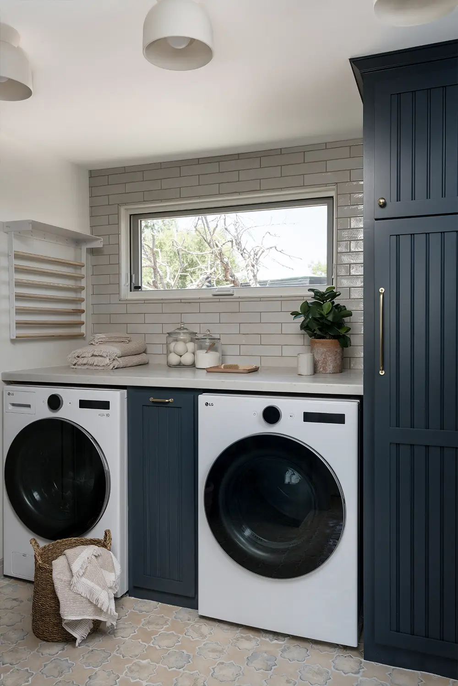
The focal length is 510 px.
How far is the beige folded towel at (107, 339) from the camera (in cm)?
299.2
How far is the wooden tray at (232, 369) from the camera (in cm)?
259.0
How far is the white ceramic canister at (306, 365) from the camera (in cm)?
243.0
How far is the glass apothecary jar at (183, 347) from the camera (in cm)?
296.1
